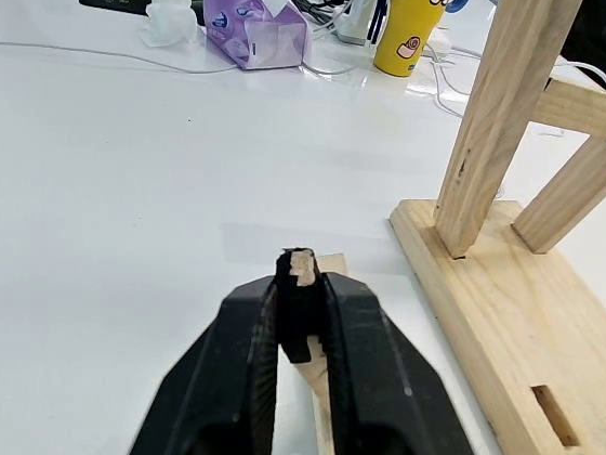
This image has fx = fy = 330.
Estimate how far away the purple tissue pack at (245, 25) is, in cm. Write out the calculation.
Actual size ≈ 14.0 cm
Edges: (206, 25), (306, 25)
Size in the image = 306 − 206 = 100 px
Distance from the camera = focal length × actual size / size in the image = 330 × 14.0 / 100 = 46.2 cm
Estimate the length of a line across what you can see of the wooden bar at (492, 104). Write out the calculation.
Actual size ≈ 3.6 cm
Edges: (471, 96), (528, 120)
Size in the image = √((528 − 471)² + (120 − 96)²) = 62 px
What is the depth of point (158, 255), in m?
0.232
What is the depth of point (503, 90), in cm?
18.0
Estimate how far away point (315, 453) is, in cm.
17.9
